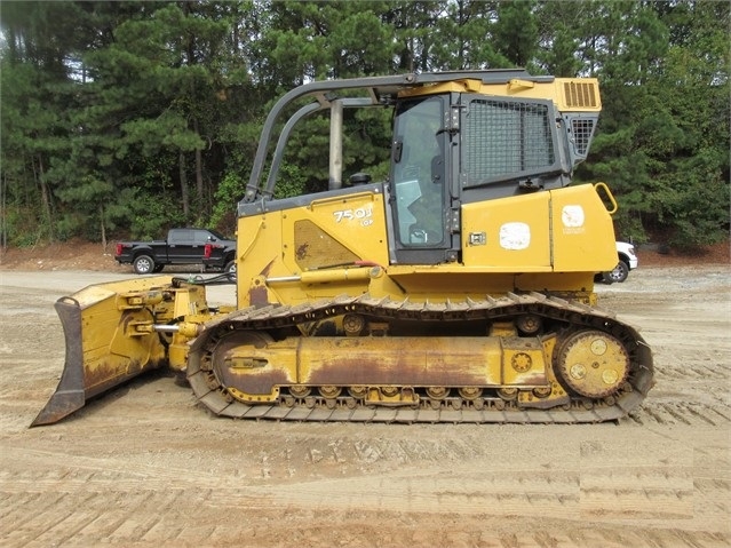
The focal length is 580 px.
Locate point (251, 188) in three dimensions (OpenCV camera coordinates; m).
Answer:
(-1.06, -0.79, 5.32)

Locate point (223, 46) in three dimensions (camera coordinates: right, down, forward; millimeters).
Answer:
(-6189, -9933, 25094)

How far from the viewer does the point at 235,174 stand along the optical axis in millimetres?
25938

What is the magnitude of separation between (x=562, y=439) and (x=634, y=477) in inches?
25.0

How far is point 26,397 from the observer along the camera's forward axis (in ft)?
18.0

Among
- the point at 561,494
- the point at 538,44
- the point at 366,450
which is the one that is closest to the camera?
the point at 561,494

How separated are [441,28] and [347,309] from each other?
20.2 m

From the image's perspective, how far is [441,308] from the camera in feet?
14.5

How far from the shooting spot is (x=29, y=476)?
12.4 feet

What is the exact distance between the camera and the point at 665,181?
2430 centimetres

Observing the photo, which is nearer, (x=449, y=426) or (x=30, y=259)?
(x=449, y=426)

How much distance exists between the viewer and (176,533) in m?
3.02

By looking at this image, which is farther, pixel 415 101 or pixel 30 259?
pixel 30 259

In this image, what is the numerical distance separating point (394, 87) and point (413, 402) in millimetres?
2638

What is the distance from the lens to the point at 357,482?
361 centimetres

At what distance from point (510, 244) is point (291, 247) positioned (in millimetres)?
1910

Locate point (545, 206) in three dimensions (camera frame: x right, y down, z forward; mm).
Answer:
(1441, -541, 4613)

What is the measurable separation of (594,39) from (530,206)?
20.7 m

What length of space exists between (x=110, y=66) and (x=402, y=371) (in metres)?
22.4

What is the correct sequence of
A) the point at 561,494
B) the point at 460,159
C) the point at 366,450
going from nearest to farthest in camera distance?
the point at 561,494
the point at 366,450
the point at 460,159

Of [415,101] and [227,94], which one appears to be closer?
[415,101]

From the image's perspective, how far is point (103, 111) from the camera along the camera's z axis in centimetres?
2291

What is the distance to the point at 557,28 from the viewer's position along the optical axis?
2214 cm
